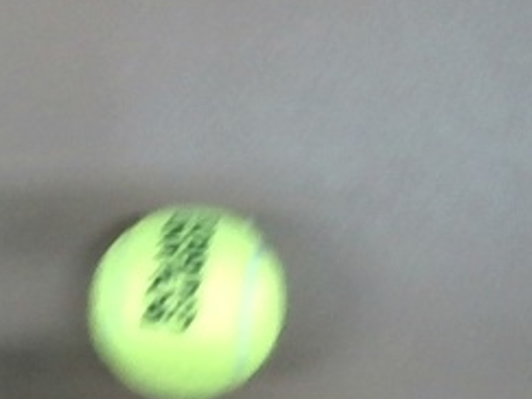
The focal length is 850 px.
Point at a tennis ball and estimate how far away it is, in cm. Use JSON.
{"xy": [187, 299], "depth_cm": 28.3}
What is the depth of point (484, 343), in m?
0.337
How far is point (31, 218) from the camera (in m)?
0.349
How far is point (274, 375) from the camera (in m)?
0.342
